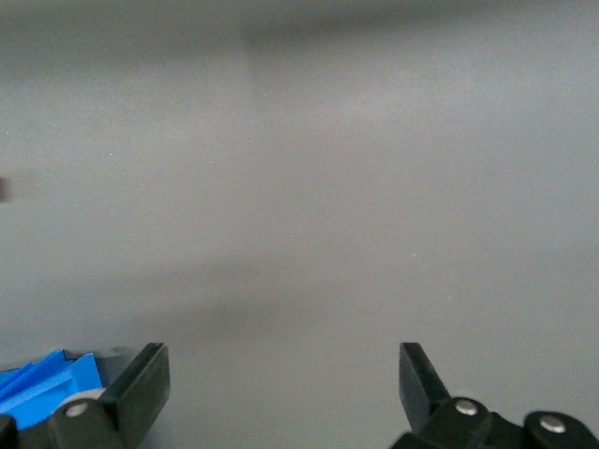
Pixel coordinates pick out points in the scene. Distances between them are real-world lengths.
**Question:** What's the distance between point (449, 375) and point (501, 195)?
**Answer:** 0.283 m

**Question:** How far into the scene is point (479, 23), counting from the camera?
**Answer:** 0.506 m

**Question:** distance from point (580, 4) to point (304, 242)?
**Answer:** 0.479 m

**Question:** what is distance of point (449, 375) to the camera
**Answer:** 0.605 m

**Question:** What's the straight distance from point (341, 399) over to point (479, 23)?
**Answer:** 0.574 m

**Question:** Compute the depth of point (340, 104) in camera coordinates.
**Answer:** 0.531 m

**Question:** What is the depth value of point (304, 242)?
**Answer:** 0.570 m

